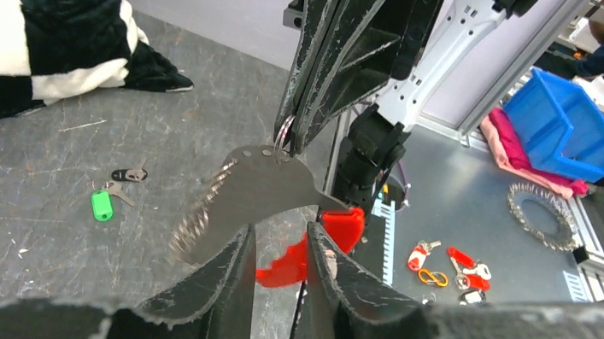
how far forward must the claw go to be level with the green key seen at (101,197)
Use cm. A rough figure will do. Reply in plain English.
Only counting the approach direction, the green key seen at (101,197) is forward of the fingertip plane by 22 cm.
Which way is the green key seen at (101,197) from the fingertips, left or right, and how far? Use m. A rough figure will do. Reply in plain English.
For the fingers to line up with the green key seen at (101,197), the hand should shift 0.24 m left.
